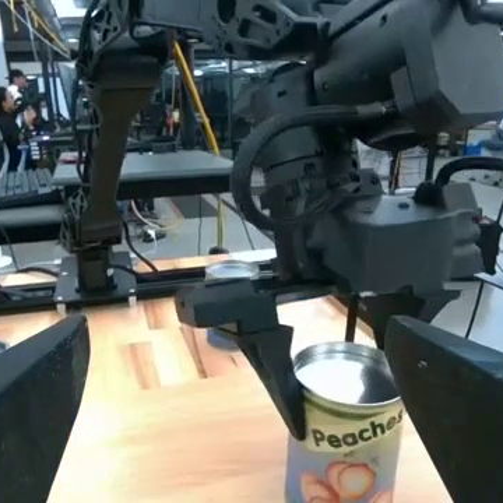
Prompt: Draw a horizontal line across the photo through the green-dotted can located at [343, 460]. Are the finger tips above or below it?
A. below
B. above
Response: B.

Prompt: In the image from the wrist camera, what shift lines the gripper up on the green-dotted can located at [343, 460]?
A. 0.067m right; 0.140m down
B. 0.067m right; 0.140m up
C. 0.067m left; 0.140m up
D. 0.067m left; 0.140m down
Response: A.

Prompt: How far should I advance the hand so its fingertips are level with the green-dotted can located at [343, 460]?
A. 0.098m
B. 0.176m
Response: A.

